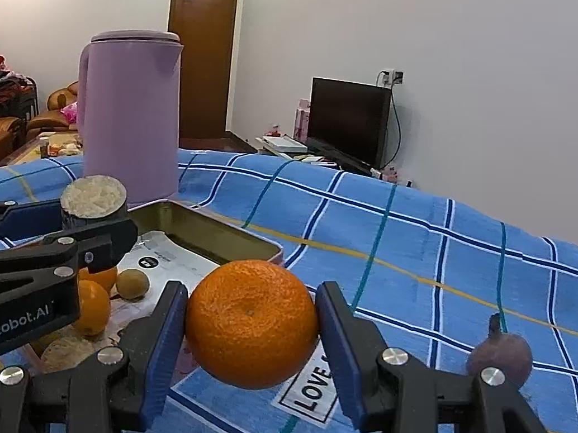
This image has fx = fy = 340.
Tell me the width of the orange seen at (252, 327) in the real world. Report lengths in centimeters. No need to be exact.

4 cm

